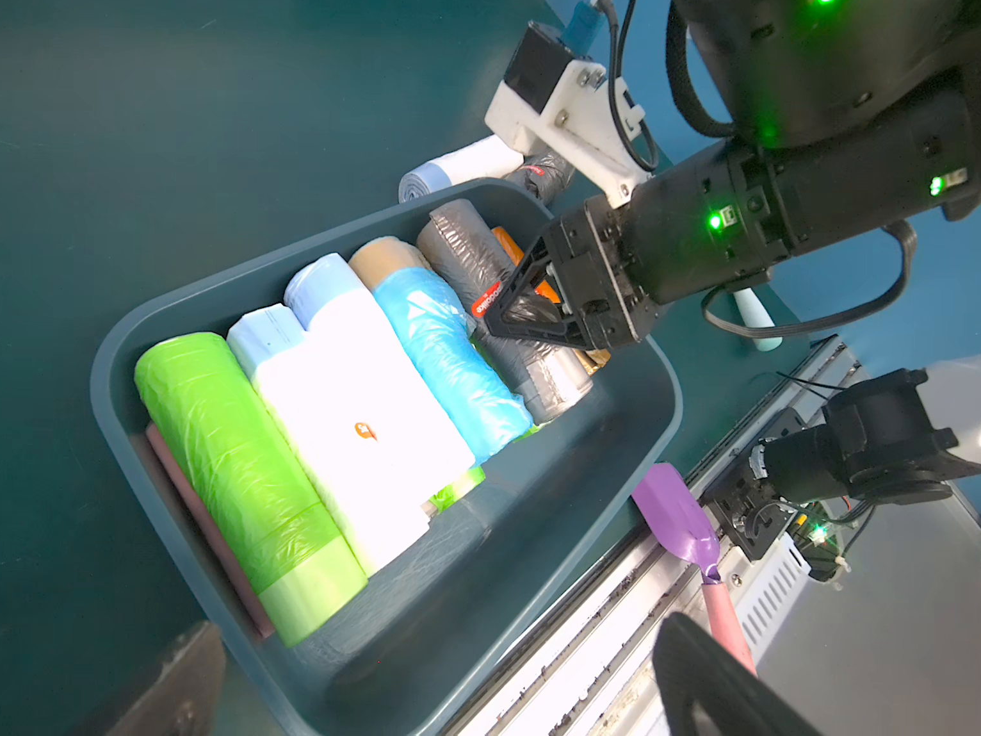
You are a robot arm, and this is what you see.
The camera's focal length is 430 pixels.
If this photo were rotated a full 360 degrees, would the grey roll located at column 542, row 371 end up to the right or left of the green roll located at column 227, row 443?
right
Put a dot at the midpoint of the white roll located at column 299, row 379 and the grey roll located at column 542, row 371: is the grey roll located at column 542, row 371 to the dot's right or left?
right
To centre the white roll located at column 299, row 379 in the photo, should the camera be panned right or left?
left
